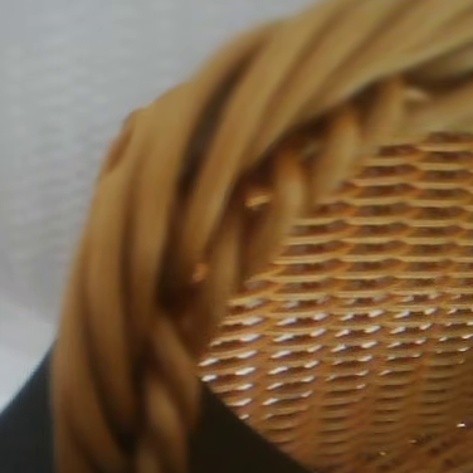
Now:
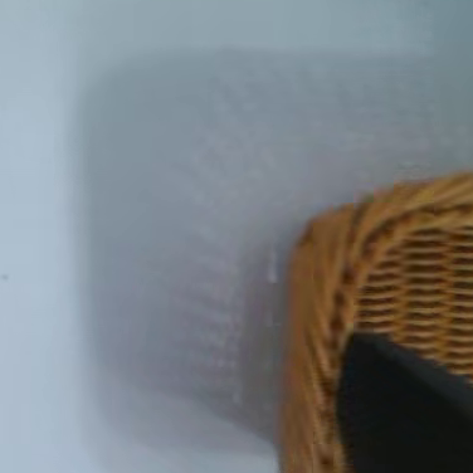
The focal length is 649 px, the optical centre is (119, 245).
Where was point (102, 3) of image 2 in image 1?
out of view
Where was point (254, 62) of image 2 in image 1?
out of view
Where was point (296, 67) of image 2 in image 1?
out of view
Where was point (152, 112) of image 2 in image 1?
out of view
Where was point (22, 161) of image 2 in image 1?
out of view
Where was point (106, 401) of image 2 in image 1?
out of view
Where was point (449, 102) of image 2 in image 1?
out of view
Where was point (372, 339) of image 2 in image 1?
on the gripper
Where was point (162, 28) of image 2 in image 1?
out of view
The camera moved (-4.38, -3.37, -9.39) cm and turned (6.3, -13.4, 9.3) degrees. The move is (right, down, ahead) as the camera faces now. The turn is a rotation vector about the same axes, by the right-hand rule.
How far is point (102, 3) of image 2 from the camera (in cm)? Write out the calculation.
Same point in image 1: out of view, so can't triangulate
Depth by eye ~ 25.0 cm
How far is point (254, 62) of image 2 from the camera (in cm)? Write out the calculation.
Same point in image 1: out of view, so can't triangulate
Depth by eye ~ 26.5 cm
